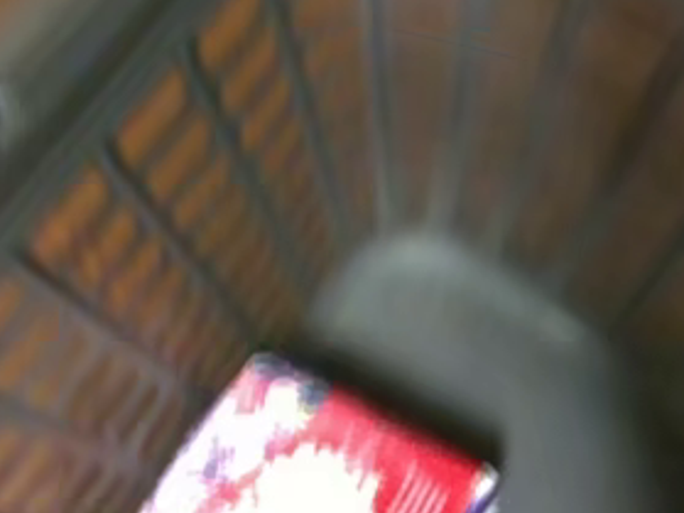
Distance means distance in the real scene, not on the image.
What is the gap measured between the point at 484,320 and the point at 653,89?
0.596 ft

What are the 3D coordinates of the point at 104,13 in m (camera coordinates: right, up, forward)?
(-0.055, 0.056, 0.192)

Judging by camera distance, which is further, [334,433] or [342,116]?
[334,433]

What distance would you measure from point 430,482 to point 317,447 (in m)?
0.05

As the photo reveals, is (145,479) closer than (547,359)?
Yes

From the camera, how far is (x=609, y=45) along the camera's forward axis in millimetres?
246

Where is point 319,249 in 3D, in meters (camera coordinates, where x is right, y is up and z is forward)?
(-0.010, 0.003, 0.372)

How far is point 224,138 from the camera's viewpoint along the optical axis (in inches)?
10.12

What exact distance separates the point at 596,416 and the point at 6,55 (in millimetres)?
311

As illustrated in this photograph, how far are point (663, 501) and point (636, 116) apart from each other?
202 millimetres

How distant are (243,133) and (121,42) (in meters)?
0.07

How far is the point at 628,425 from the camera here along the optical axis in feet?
1.25

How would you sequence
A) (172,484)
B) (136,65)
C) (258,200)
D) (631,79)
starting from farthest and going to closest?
(172,484) > (258,200) > (631,79) > (136,65)

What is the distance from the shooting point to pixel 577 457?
379 millimetres

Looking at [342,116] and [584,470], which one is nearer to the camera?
[342,116]

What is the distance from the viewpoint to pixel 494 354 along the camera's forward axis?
0.40 meters

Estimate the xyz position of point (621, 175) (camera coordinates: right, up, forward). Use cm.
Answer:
(10.3, 3.0, 29.1)

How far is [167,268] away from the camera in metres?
0.27

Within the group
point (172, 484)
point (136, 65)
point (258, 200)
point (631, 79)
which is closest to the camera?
point (136, 65)

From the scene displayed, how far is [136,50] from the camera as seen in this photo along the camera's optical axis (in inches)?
8.02

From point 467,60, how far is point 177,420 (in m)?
0.19

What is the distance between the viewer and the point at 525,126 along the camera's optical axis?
0.30 metres

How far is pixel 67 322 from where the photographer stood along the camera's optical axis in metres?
0.24
